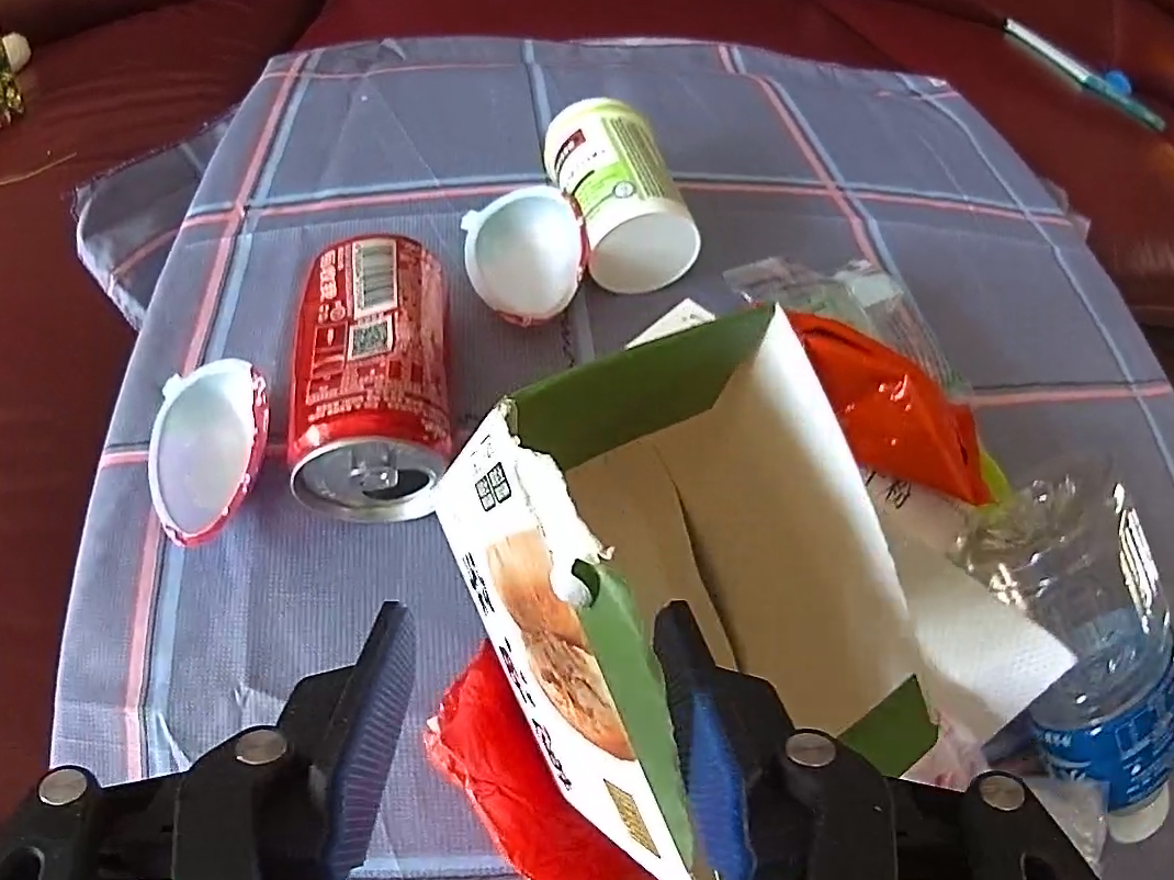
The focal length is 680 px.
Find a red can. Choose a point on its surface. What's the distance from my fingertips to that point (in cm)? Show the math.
Where the fingertips would meet: pixel (527, 632), depth ≈ 13.1 cm
Red can: pixel (369, 432), depth ≈ 19.2 cm
Forward = object depth − fingertip depth = 19.2 − 13.1 = 6.1 cm
Right of the fingertips ≈ -4.6 cm
Down from the fingertips ≈ -4.2 cm
Distance = √(forward² + right² + down²) = √(6.1² + (-4.6)² + (-4.2)²) = 8.7 cm
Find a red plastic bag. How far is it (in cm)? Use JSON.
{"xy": [478, 735], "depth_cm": 16.9}
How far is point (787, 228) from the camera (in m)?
0.323
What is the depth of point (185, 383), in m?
0.238
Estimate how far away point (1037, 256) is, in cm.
33.0
